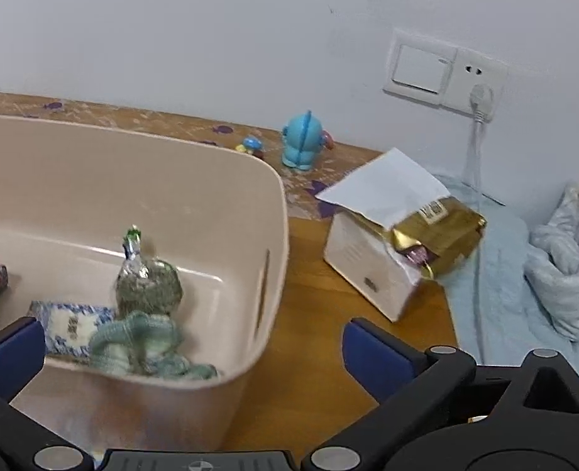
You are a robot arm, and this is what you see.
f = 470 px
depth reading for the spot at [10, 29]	54.8 cm
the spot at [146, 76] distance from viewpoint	60.4 cm
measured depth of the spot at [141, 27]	56.1 cm
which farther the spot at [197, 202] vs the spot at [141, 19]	The spot at [141, 19]
